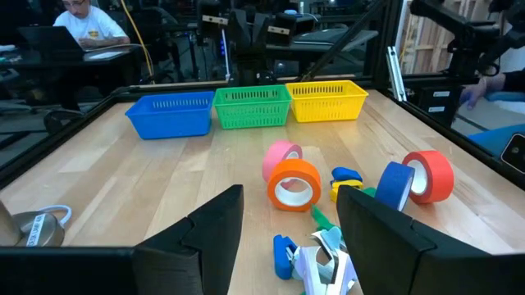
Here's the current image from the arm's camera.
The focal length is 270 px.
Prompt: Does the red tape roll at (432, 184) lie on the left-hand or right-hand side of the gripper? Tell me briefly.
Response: Going by the photo, right.

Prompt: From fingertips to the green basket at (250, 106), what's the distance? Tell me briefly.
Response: 402 mm.

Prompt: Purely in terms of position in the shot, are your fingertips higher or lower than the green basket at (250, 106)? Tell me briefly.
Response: The fingertips are lower in the shot.

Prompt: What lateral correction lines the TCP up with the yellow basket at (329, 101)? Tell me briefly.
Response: Probably 114 mm to the right.

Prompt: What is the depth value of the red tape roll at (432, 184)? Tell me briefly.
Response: About 292 mm.

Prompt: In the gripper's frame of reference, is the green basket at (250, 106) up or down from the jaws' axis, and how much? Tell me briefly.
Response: Go 38 mm down.

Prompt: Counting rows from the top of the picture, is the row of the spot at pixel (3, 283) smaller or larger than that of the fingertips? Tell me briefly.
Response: The row number is larger for the spot at pixel (3, 283).

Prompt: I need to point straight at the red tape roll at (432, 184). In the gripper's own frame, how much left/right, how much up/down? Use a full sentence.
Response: The gripper should go 175 mm to the right and 80 mm down.

